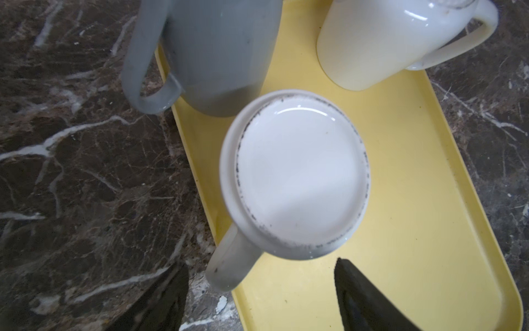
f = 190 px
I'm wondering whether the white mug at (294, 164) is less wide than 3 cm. Nope.
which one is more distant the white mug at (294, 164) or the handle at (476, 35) The handle.
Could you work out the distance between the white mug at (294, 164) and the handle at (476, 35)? Approximately 20.1 cm.
